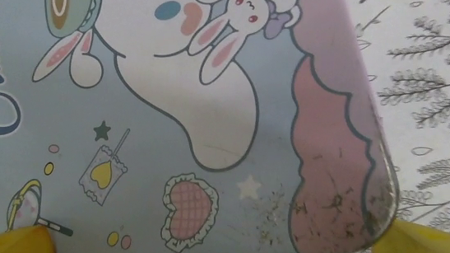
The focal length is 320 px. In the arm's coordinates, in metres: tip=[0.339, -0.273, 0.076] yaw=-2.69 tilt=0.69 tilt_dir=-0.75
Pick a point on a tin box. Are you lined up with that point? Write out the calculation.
Tin box: at (186, 89)
Going straight down, the gripper lands at: (211, 239)
Error right in the image: about -0.003 m
Error up in the image: about 0.042 m
Image right, in the arm's axes = (cos(yaw), sin(yaw)) = (cos(-2.69), sin(-2.69)) = (-0.900, -0.436)
Image up, in the arm's axes = (-sin(yaw), cos(yaw)) = (0.436, -0.900)
Move = error right * image right + error up * image up = -0.003 * (-0.900, -0.436) + 0.042 * (0.436, -0.900) = (0.021, -0.036) m
Target = tip + move = (0.339, -0.273) + (0.021, -0.036) = (0.360, -0.309) m
Distance to move = sqrt(0.021^2 + (-0.036)^2) = 0.042 m
Lined up (within 0.02 m)? 0.042 >= 0.02, so no
